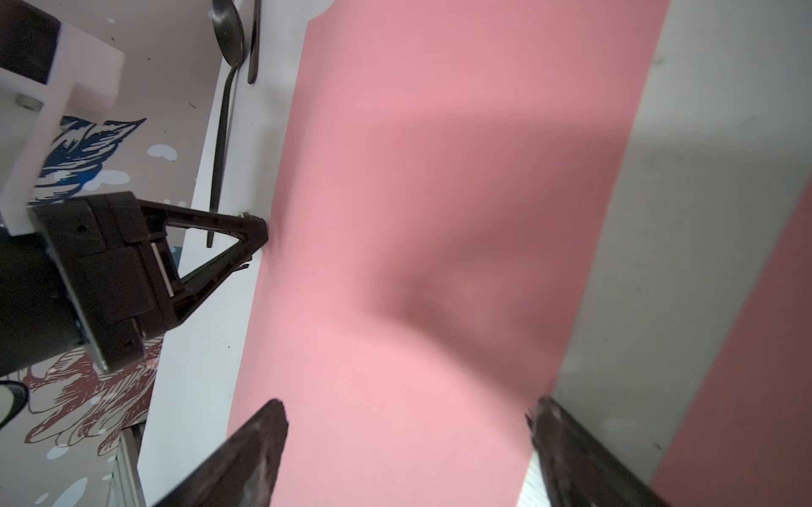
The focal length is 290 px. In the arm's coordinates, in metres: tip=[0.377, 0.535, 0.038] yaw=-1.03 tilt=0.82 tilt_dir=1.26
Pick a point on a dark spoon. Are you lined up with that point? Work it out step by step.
Dark spoon: at (228, 31)
Going straight down, the gripper lands at: (447, 389)
Gap right in the picture ≈ -0.194 m
Gap up in the picture ≈ 0.239 m
Picture right, in the arm's axes = (cos(yaw), sin(yaw)) = (cos(-1.03), sin(-1.03)) = (0.515, -0.857)
Picture up, in the arm's axes = (-sin(yaw), cos(yaw)) = (0.857, 0.515)
Move = gap right × picture right + gap up × picture up = -0.194 × (0.515, -0.857) + 0.239 × (0.857, 0.515) = (0.105, 0.289) m
Target = tip + move = (0.377, 0.535) + (0.105, 0.289) = (0.482, 0.824) m
Length of the move = √(0.105² + 0.289²) = 0.307 m
Lined up (within 0.02 m)? 0.307 ≥ 0.02, so no
